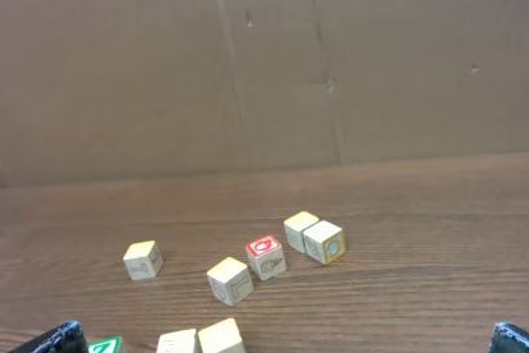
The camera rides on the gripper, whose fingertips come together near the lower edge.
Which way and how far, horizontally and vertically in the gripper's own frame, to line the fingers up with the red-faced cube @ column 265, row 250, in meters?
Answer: 0.02 meters to the left / 0.15 meters down
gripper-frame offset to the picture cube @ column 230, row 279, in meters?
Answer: 0.05 meters to the left / 0.16 meters down / 0.25 meters forward
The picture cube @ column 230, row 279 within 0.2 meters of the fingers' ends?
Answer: no
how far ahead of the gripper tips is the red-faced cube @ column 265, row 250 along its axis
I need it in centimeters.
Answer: 28 centimeters
